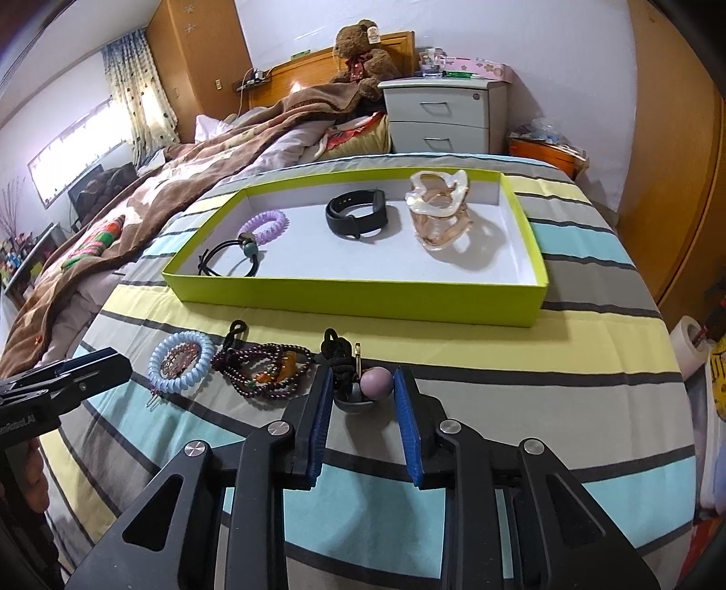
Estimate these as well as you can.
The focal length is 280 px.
Estimate the distance between the camera and the spot at column 469, row 225. Round it.
=> ~0.19m
Can you see whether the spot at column 396, row 339 or the spot at column 266, row 302 is farther from the camera?
=> the spot at column 266, row 302
Check which of the spot at column 451, row 365 and the spot at column 331, row 197 is farther from the camera.
=> the spot at column 331, row 197
If I'm looking through this camera, how far away is the spot at column 549, row 323? Round it.
=> ~0.14m
Checking: how far is the spot at column 312, row 338 from my camera right now? Round it.
=> ~0.17m
